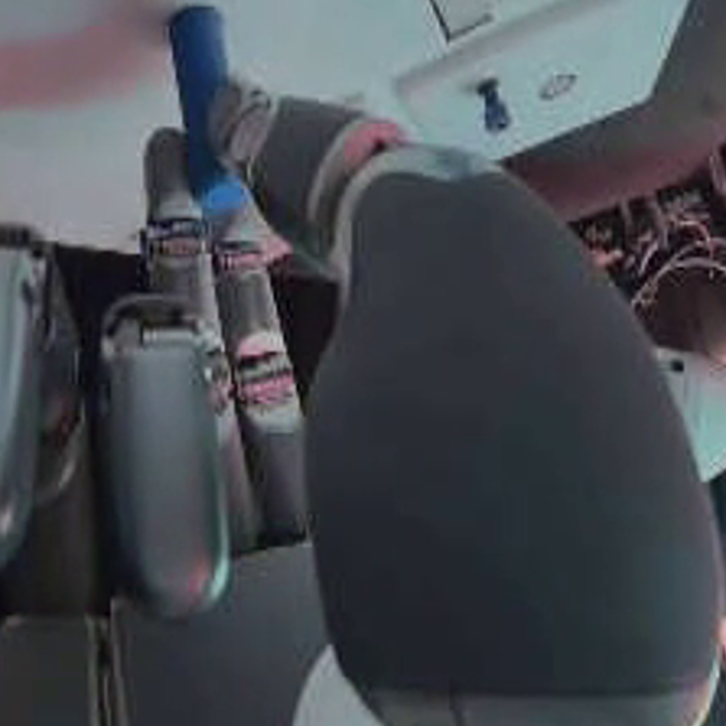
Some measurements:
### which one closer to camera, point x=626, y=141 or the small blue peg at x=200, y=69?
The small blue peg at x=200, y=69

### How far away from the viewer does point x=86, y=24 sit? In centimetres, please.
Approximately 10 cm

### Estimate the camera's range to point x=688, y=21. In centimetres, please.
Approximately 18 cm

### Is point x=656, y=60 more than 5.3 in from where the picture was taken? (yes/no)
Yes

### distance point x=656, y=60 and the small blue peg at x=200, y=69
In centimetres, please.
Approximately 28 cm

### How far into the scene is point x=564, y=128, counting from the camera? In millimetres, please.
Approximately 288 mm

